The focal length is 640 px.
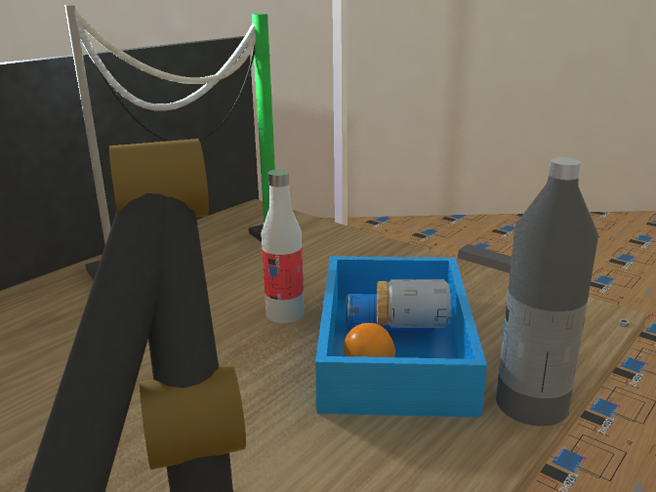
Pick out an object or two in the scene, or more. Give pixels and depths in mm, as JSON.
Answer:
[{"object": "jar", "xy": [413, 304], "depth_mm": 856}, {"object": "bottle", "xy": [282, 254], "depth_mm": 936}]

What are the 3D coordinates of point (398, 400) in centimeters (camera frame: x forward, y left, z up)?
(76.7, -8.5, -18.6)

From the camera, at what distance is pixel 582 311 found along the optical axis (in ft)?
2.309

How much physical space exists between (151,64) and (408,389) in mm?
806

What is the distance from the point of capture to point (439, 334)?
940 millimetres

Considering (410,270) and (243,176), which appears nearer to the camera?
(410,270)

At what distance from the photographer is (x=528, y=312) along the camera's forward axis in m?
0.705

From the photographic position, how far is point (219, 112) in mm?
1365

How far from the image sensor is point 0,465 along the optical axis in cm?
71.0

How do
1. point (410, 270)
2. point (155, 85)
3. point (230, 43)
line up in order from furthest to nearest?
point (230, 43) → point (155, 85) → point (410, 270)

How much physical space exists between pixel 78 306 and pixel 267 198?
400 millimetres

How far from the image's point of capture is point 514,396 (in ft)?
2.473

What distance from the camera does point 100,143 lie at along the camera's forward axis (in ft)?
3.840

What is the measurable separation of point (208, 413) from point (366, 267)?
0.550 meters

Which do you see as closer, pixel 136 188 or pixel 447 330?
pixel 136 188

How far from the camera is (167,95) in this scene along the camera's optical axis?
125.5 cm

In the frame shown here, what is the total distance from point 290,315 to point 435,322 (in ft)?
0.769

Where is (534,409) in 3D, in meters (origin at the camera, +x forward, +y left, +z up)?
(0.745, -0.242, -0.192)
